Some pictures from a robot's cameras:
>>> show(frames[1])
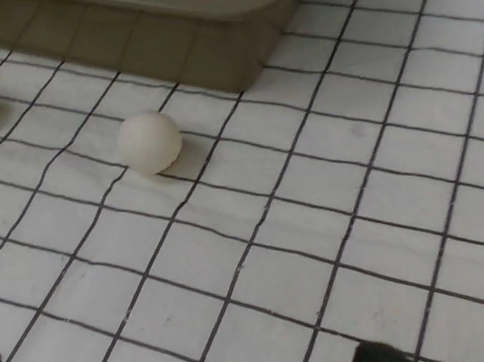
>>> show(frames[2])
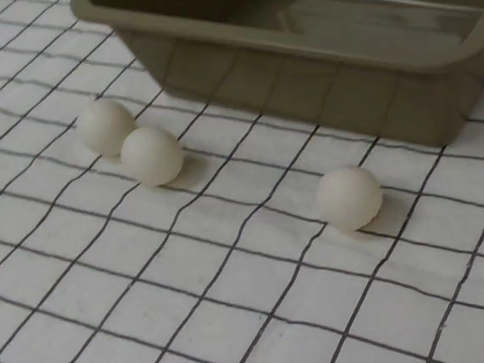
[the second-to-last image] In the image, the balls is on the left.
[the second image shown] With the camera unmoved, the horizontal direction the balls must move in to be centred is left.
